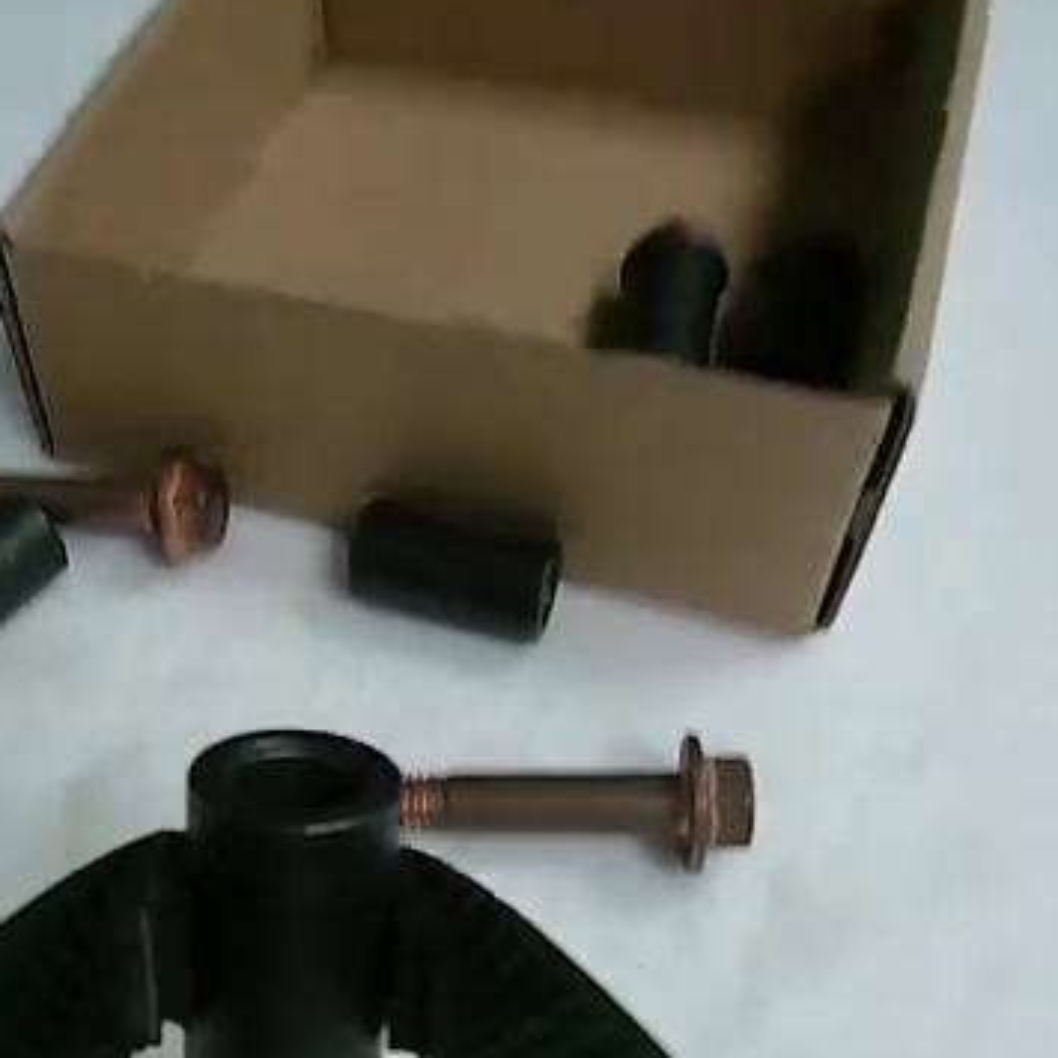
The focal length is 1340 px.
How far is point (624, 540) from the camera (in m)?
0.231
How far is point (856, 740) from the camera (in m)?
0.222
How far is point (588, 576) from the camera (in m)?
0.240
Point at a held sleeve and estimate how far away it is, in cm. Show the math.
Location: (290, 955)
Edge pixels: (198, 946), (392, 955)
Apparent size = sqrt((392 - 198)^2 + (955 - 946)^2) = 194 px
Actual size ≈ 1.9 cm
Depth = focal length * actual size / apparent size = 1340 * 1.9 / 194 = 13.1 cm
